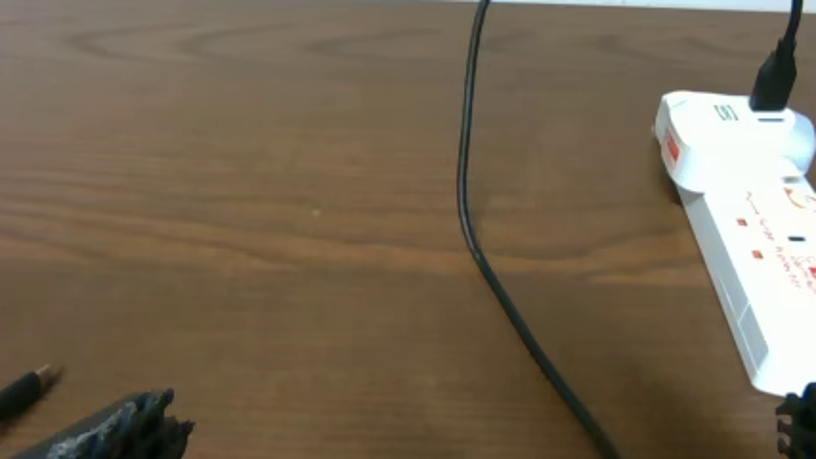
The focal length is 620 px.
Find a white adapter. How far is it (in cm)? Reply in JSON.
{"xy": [815, 327], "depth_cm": 23.7}
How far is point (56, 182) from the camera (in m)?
0.36
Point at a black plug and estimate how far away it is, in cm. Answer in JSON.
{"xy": [776, 73], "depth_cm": 29.9}
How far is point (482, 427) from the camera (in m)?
0.24
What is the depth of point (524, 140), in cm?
38.6
